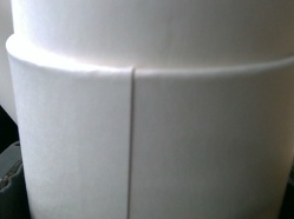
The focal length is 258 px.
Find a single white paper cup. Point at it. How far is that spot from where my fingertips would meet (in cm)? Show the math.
Where the fingertips would meet: at (141, 147), depth ~ 11.2 cm
Single white paper cup: at (155, 157), depth ~ 4.9 cm
Ahead = object depth - fingertip depth = 4.9 - 11.2 = -6.3 cm
Right of the fingertips ~ -0.2 cm
Down from the fingertips ~ -0.2 cm
Total distance = sqrt(ahead**2 + right**2 + down**2) = sqrt((-6.3)**2 + (-0.2)**2 + (-0.2)**2) = 6.3 cm
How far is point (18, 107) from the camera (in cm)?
6.1
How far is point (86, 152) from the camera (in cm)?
5.1
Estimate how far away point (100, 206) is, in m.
0.055
